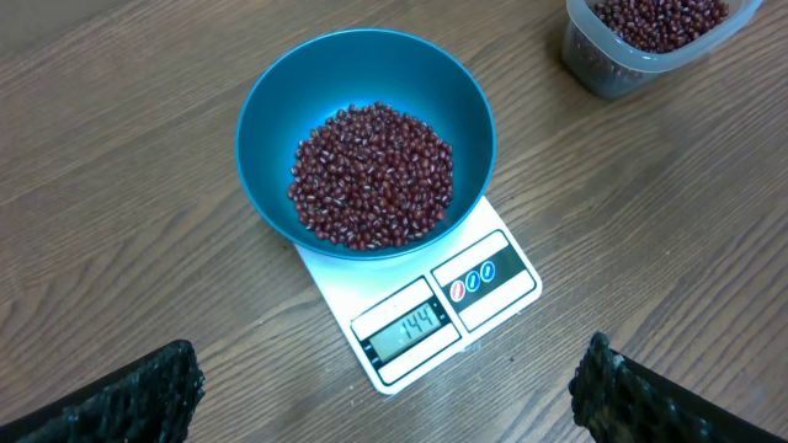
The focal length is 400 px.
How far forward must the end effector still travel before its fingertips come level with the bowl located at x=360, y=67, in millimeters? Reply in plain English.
Projected onto the approach axis, the distance from the fingertips to the bowl located at x=360, y=67 comes to 259 mm.

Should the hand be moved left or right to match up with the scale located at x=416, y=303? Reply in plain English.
In this image, the scale located at x=416, y=303 sits on the gripper's right.

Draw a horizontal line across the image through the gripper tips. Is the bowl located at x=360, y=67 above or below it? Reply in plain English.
The bowl located at x=360, y=67 appears above the gripper tips in the image.

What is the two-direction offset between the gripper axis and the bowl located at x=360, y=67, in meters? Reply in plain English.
In the gripper frame, pointing the fingers straight at the bowl located at x=360, y=67 calls for a shift of 0.027 m left and 0.044 m up.

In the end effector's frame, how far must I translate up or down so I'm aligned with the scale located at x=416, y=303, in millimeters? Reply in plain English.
The up/down offset of the scale located at x=416, y=303 from the tool axis, in the end effector's frame, is 119 mm down.

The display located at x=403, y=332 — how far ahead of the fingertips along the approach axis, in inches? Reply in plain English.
Looking down the gripper's axis, the fingertips are behind the display located at x=403, y=332 by 6.5 in.

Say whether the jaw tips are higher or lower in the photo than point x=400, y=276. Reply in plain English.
The jaw tips are lower in the photo.

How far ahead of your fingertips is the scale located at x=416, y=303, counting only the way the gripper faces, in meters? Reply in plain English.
Only counting the approach direction, the scale located at x=416, y=303 is forward of the fingertip plane by 0.179 m.

